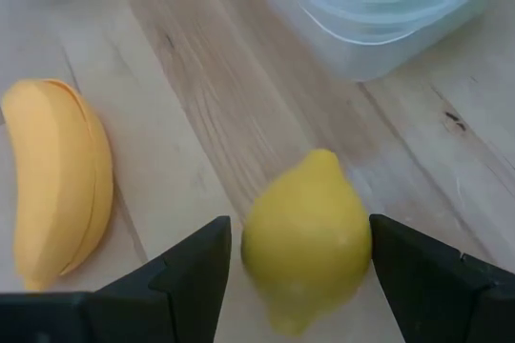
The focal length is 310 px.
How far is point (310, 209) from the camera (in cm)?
9.5
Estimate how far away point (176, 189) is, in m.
0.14
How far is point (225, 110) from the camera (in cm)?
14.8
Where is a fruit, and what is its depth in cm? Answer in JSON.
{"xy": [306, 234], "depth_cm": 9.2}
